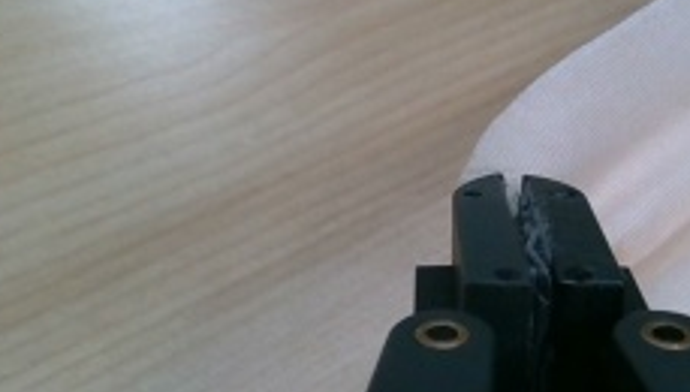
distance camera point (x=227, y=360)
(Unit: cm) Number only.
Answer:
14.2
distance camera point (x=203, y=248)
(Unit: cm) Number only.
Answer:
15.8
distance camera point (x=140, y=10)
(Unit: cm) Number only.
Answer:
20.6
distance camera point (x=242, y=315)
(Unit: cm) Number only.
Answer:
14.8
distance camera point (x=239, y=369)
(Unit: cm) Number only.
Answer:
14.0
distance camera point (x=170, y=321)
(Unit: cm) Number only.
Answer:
14.7
